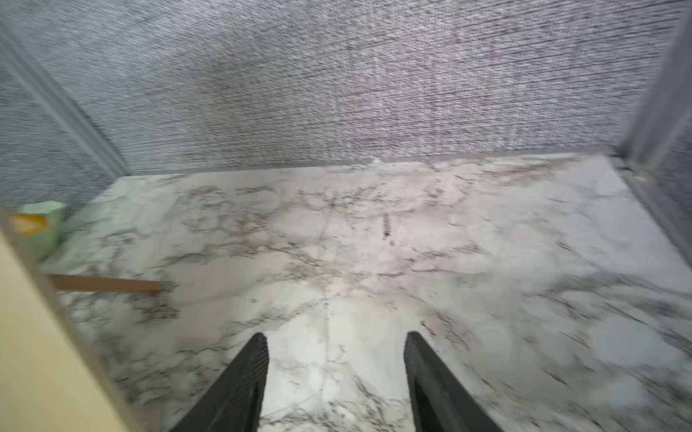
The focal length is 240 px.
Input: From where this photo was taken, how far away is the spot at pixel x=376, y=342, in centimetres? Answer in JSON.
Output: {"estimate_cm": 25.7}
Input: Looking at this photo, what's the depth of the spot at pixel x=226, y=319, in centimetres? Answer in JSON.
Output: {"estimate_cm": 31.9}
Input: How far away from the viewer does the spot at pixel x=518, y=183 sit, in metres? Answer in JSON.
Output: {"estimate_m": 0.364}
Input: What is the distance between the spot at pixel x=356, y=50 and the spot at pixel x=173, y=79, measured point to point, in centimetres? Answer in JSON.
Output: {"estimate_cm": 38.9}
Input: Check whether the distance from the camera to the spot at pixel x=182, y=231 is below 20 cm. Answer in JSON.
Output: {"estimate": false}
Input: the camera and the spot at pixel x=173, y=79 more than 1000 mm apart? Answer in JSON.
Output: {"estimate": false}
